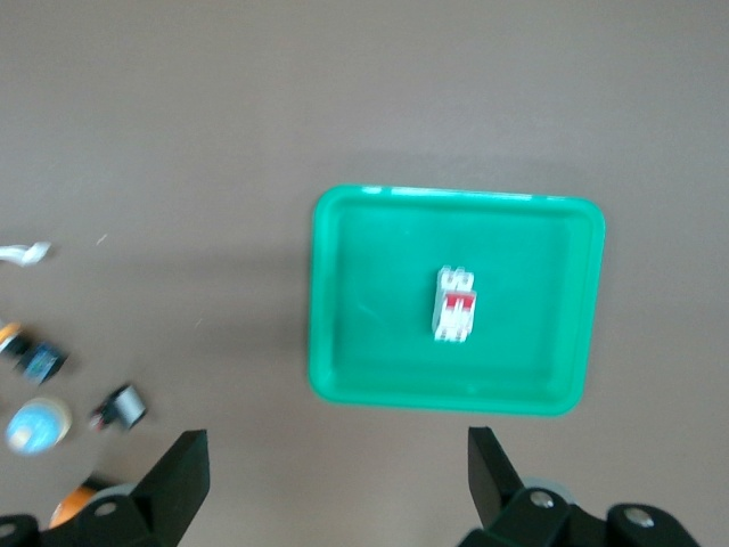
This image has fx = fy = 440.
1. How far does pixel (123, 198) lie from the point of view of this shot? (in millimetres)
538 mm
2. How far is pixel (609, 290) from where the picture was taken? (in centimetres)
53.3 cm
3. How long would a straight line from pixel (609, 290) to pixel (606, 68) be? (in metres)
0.256 m
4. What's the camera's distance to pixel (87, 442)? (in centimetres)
59.5 cm
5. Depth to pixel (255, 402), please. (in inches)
22.7 in
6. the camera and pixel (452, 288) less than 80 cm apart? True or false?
True
